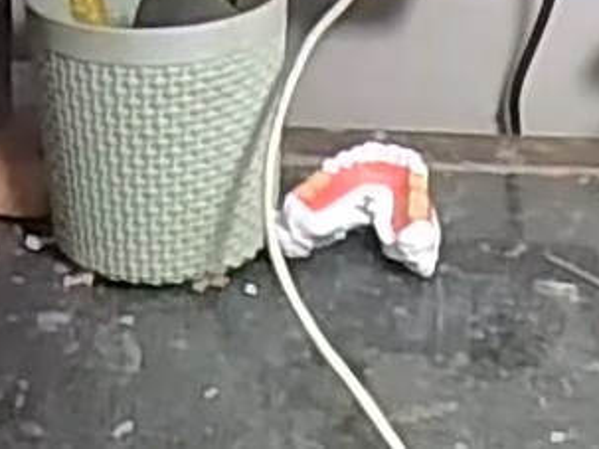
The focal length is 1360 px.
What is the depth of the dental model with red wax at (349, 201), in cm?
54.4
